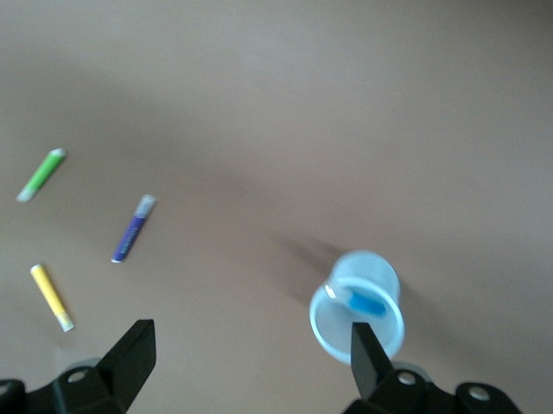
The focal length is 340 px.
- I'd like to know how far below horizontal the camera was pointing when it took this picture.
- roughly 68°
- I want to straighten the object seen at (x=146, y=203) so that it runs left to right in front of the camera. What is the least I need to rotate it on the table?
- roughly 59°
